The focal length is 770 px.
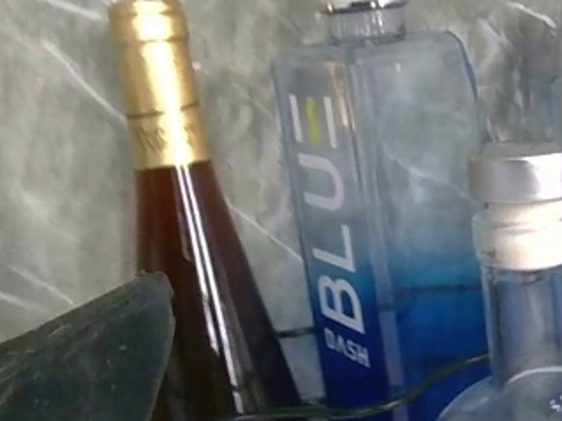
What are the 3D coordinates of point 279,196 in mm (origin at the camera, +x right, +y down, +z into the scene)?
(1, -7, 356)

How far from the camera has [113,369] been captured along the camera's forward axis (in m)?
0.128

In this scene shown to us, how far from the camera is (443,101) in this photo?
277 millimetres

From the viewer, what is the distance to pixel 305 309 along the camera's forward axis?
13.93 inches

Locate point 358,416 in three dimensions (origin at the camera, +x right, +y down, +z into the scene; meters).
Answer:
(0.033, 0.085, 0.317)

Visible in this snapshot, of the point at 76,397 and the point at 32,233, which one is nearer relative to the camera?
the point at 76,397

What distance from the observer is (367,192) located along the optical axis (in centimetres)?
27.2

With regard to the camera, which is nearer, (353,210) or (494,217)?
(494,217)

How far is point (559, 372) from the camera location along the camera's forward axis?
0.700 feet

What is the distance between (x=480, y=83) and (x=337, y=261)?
0.127 m

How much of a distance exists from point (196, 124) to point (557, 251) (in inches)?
6.01

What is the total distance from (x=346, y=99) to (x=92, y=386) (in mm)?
168

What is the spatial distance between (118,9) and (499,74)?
7.04 inches

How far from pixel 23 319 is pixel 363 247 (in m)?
0.155

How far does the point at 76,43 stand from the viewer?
33.2 centimetres

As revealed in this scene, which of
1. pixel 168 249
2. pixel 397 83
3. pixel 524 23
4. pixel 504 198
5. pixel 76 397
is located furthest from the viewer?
pixel 524 23

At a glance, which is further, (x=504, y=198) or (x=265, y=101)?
(x=265, y=101)

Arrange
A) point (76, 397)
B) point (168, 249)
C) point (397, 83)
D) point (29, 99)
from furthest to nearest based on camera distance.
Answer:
point (29, 99), point (168, 249), point (397, 83), point (76, 397)

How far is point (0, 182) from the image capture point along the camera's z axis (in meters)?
0.336

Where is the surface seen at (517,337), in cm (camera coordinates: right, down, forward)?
(6.8, 3.7, 21.3)

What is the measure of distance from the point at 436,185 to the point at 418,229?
0.018m

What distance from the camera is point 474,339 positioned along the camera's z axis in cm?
30.6

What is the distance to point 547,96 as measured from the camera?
305 mm
